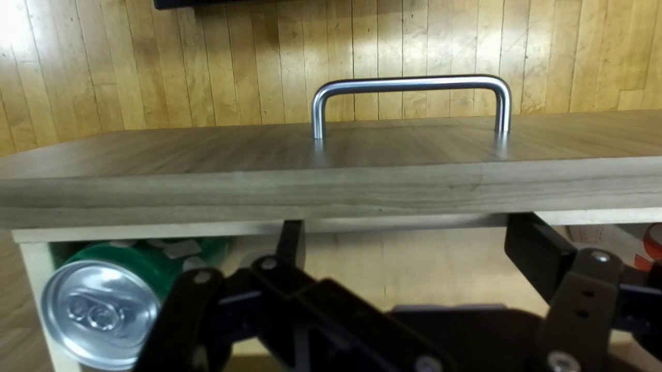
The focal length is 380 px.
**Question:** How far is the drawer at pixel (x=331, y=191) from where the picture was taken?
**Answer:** 15 cm, roughly.

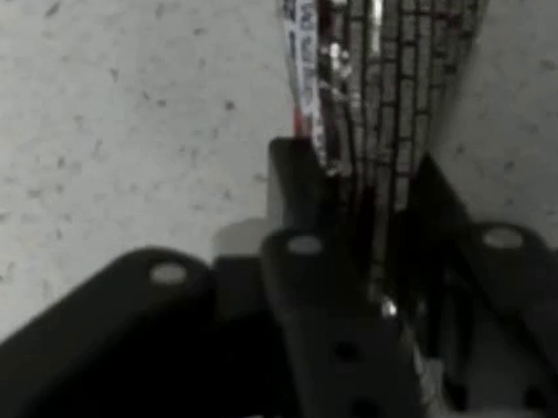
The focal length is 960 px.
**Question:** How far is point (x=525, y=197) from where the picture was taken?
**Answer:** 21 cm, roughly.

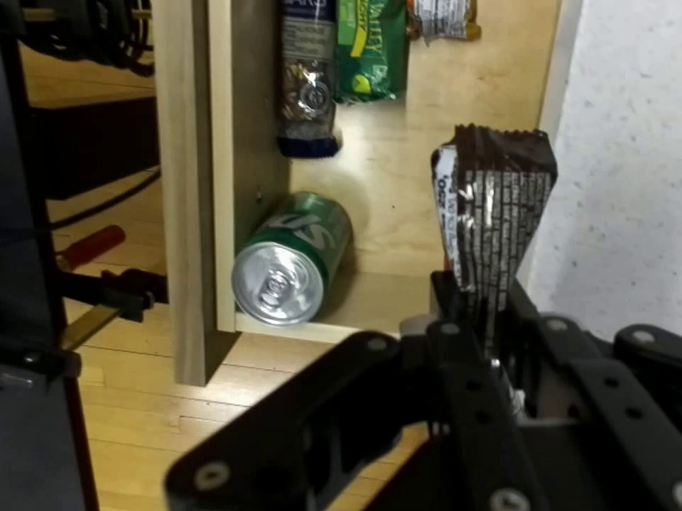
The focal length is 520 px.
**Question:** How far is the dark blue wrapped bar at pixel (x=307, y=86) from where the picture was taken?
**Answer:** 34 cm, roughly.

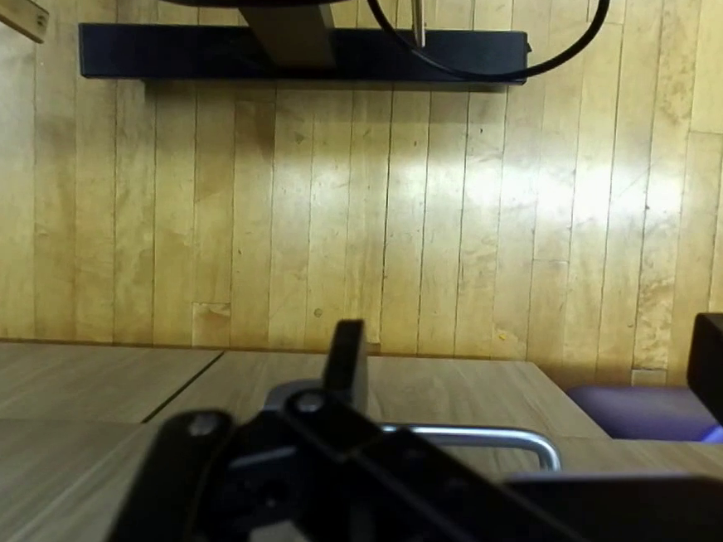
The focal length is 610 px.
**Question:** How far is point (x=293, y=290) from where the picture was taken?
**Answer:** 94 cm, roughly.

